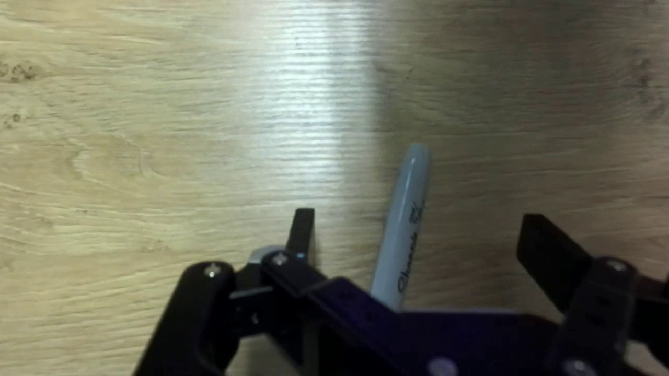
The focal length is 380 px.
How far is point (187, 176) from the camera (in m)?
0.19
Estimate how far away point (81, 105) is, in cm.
19.2
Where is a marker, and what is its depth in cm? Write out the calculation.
Pixel: (393, 260)
Edge pixels: (386, 221), (419, 229)
Span in the image = sqrt((419 - 386)**2 + (229 - 221)**2) = 34 px
Real span ~ 1.6 cm
Depth = focal length * real span / span in the image = 380 * 1.6 / 34 = 17.9 cm
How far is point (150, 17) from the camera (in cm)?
20.1
